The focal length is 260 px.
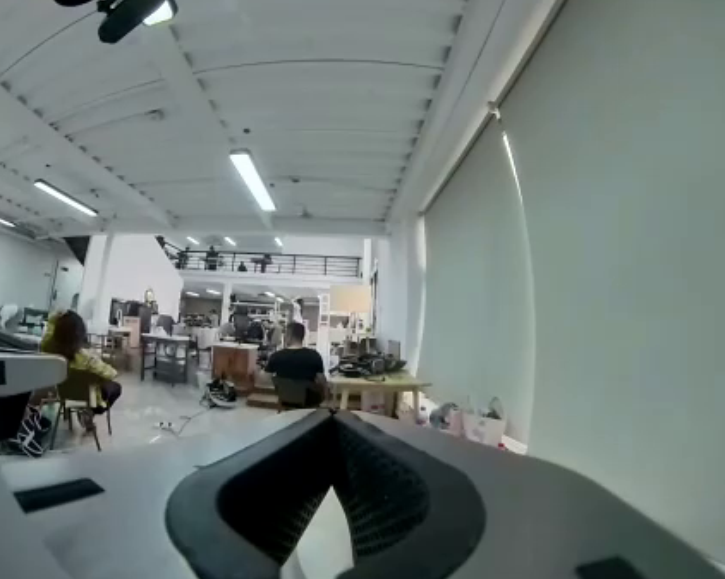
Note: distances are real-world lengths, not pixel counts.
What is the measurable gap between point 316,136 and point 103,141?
7.622ft

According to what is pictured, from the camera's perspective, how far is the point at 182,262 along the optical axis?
435.7cm

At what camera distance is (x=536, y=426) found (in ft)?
3.570

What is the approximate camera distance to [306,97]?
1.696 m

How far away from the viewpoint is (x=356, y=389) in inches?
75.82

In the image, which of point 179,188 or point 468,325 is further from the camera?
point 179,188

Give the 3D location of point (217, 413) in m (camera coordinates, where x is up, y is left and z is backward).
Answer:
(-1.447, 1.645, -2.589)

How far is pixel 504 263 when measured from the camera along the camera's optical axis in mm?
1498

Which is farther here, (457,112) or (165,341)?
(165,341)

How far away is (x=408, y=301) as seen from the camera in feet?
9.561

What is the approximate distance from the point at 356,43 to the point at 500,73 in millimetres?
877

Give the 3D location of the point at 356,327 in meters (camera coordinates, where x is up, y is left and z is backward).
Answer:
(-0.701, 0.106, -4.830)

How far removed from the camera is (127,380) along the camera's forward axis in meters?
2.978

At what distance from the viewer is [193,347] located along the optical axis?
3802 mm

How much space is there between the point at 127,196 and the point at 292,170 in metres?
2.557

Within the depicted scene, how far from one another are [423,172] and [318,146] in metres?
1.028

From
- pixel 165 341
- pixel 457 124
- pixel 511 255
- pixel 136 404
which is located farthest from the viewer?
pixel 165 341

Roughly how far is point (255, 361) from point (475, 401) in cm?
312.1

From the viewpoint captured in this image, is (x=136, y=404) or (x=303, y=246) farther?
(x=303, y=246)

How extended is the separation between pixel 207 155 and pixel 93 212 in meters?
2.641

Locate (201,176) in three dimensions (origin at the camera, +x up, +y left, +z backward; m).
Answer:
(1.382, 1.915, -2.664)

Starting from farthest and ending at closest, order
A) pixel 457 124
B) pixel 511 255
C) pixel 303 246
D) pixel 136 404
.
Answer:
1. pixel 303 246
2. pixel 136 404
3. pixel 457 124
4. pixel 511 255

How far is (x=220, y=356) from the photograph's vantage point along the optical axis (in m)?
3.402
